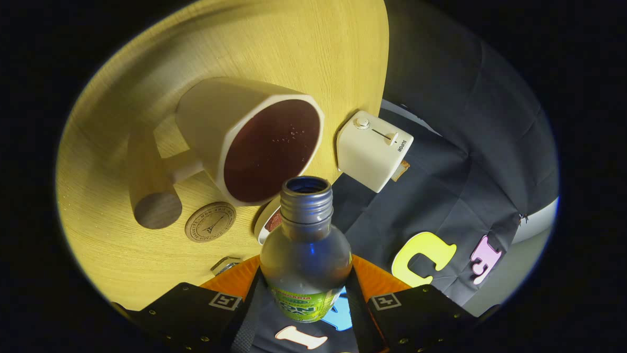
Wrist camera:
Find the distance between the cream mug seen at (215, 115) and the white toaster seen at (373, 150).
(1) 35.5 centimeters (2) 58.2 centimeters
(1)
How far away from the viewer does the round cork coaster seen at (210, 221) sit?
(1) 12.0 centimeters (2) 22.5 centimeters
(2)
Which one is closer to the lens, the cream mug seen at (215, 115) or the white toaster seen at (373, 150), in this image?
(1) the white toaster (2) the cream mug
(2)
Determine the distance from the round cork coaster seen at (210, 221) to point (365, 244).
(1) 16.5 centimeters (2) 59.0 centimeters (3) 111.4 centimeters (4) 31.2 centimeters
(2)
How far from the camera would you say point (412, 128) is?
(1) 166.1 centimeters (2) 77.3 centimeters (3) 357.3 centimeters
(2)
